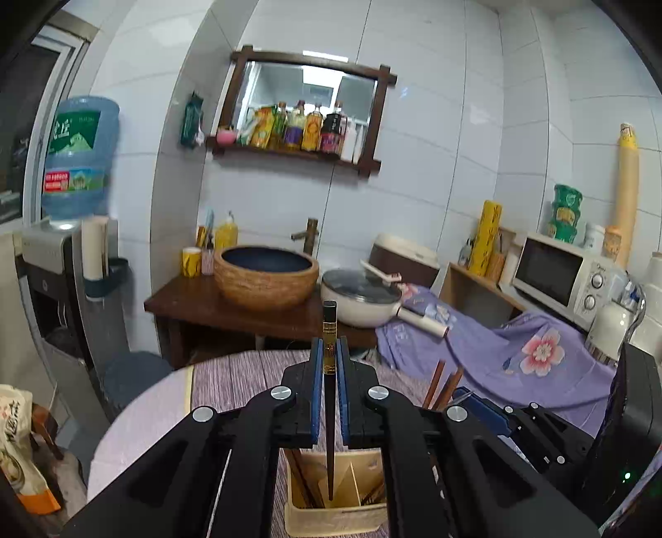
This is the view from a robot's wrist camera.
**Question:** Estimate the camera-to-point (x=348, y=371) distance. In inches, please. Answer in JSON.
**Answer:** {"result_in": 3.6}

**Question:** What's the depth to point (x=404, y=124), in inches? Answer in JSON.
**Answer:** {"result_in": 39.6}

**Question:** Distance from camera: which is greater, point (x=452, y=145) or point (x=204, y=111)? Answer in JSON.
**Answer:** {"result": "point (x=452, y=145)"}

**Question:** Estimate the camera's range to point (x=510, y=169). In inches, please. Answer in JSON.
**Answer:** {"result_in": 39.4}

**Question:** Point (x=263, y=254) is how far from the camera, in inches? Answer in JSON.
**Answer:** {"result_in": 40.3}

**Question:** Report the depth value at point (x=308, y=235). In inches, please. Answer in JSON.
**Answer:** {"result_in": 41.3}

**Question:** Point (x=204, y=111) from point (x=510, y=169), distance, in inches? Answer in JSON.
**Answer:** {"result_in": 58.9}

